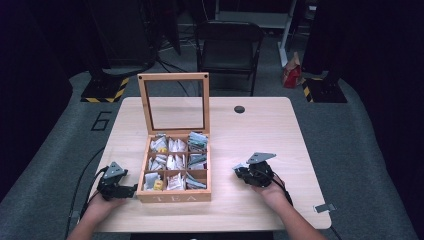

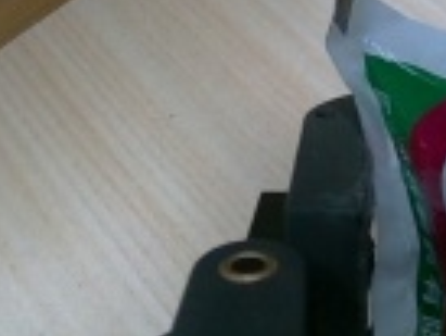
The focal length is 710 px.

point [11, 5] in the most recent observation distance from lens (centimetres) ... 16
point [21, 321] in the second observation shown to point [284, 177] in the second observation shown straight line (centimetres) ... 5
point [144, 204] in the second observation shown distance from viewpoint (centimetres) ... 14
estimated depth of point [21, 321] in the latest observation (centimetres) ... 14
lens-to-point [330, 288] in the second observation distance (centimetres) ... 7
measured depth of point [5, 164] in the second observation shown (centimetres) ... 16
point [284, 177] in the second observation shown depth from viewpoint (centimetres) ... 14
